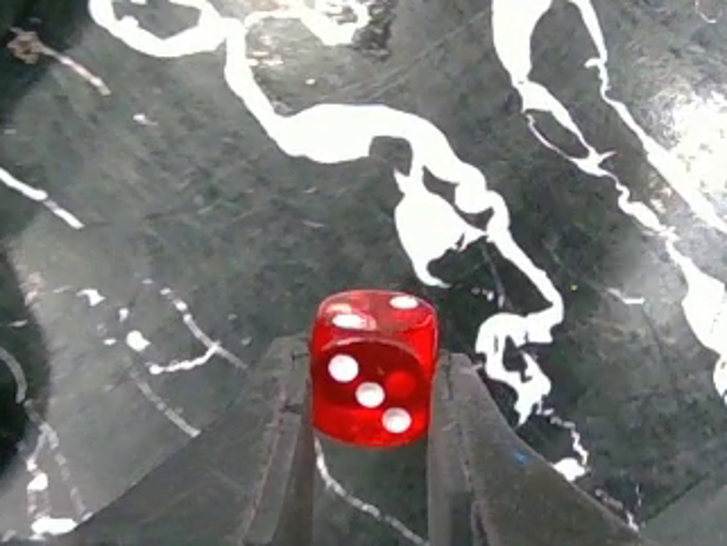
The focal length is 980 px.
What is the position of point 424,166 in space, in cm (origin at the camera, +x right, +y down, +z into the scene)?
(1.3, -2.1, 19.6)

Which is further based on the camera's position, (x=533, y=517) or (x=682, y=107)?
(x=682, y=107)

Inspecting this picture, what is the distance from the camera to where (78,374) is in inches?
8.68

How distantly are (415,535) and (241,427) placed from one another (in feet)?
0.391

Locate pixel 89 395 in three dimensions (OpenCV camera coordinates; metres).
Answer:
(-0.061, 0.027, 0.221)

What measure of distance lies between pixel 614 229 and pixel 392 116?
0.162 ft

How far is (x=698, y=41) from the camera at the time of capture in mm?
182

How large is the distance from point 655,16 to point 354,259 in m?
0.076

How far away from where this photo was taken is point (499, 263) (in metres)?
0.199

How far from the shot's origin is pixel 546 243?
196 millimetres

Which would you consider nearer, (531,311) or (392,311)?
(392,311)

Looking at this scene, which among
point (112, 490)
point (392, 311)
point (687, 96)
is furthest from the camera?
point (112, 490)

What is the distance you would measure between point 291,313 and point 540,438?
2.32 inches

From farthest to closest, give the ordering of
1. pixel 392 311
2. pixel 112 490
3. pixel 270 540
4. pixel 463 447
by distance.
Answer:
pixel 112 490
pixel 392 311
pixel 463 447
pixel 270 540

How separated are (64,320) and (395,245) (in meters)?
0.076

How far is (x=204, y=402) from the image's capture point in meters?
0.217

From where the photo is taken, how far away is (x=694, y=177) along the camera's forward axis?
18.8 centimetres

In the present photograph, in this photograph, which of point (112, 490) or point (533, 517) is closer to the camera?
point (533, 517)

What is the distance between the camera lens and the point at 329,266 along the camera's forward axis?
0.671ft

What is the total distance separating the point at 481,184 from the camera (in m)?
0.195

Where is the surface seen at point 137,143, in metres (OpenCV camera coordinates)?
(-0.047, -0.027, 0.204)

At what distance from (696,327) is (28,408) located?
14.8cm

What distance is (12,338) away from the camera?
22.1 centimetres
